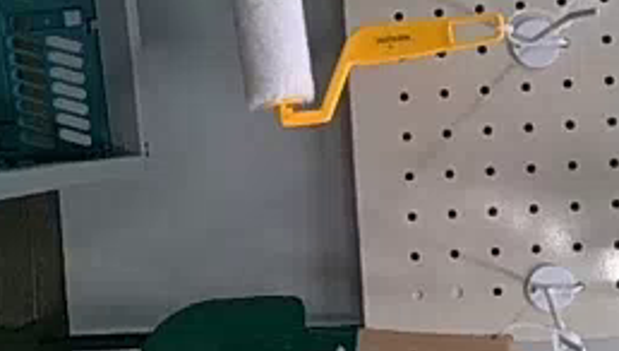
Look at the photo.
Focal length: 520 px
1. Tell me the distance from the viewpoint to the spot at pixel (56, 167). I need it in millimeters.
235 mm
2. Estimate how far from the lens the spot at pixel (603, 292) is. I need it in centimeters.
34.7 cm
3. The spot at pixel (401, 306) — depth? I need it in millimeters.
377 mm
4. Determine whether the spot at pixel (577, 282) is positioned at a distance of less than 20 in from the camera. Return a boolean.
true
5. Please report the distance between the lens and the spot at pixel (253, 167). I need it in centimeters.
42.9 cm
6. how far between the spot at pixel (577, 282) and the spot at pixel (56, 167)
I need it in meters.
0.329 m
